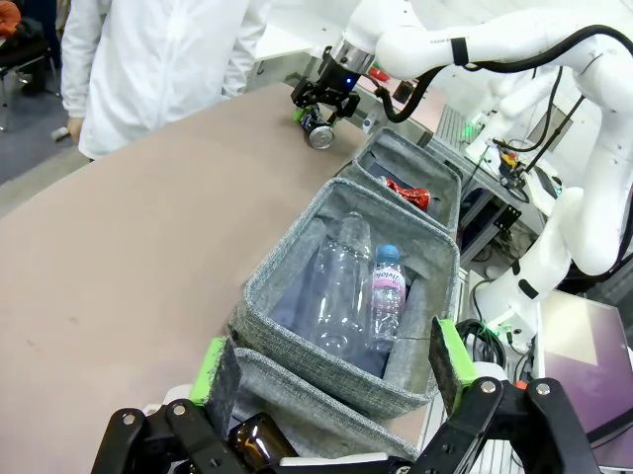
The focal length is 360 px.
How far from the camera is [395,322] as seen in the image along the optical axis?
46.9 centimetres

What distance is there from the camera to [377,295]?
0.473 meters

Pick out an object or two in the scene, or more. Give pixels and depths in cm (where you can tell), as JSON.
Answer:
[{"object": "black can", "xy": [318, 134], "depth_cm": 73.8}, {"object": "red can", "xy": [407, 194]}]

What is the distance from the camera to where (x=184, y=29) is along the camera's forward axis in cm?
57.9

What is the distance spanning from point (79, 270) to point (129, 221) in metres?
0.100

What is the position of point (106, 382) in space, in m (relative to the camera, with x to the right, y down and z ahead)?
(-0.206, 0.137, 0.290)

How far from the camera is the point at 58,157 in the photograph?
1.625 meters

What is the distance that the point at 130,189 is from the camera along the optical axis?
0.466m

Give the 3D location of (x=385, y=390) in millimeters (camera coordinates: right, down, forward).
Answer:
(65, 141, 317)

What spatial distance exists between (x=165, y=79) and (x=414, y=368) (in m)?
0.691

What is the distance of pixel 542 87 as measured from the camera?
1.583 metres

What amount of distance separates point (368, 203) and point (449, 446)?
1.587 feet

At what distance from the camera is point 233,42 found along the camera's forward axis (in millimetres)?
737

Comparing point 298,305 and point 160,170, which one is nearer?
point 298,305

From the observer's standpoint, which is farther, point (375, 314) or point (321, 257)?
point (321, 257)

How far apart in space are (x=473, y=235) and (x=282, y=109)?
63.81 inches

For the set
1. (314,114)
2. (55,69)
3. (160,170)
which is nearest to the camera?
(160,170)

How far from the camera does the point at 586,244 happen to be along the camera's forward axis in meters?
0.564
